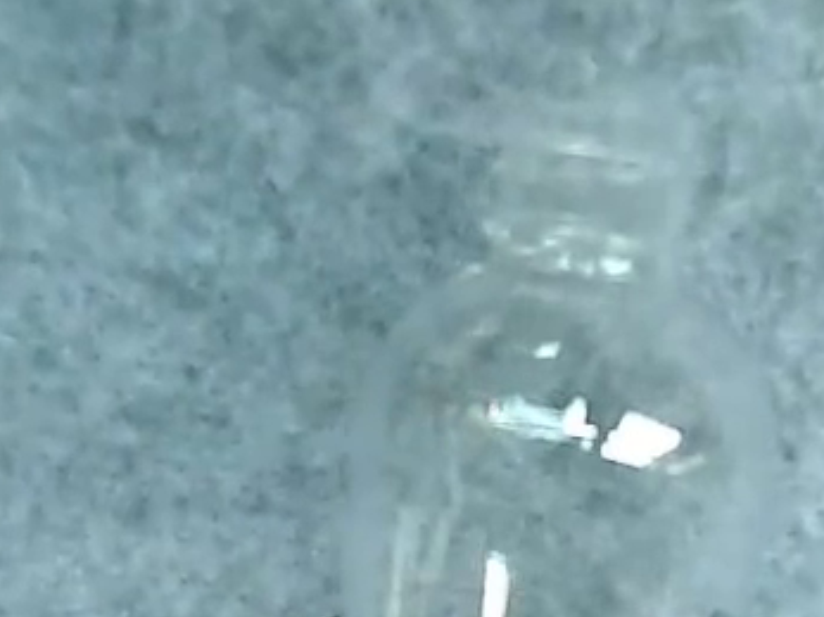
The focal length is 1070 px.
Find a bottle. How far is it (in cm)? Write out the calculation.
Location: (563, 468)
Edges: (348, 553), (751, 579)
Size in the image = sqrt((751 - 348)^2 + (579 - 553)^2) = 404 px
Real size: about 4.8 cm
Distance from the camera = focal length * real size / size in the image = 1070 * 4.8 / 404 = 12.7 cm
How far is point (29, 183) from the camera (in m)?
0.114
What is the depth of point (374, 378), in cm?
12.1
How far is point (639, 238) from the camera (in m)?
0.116
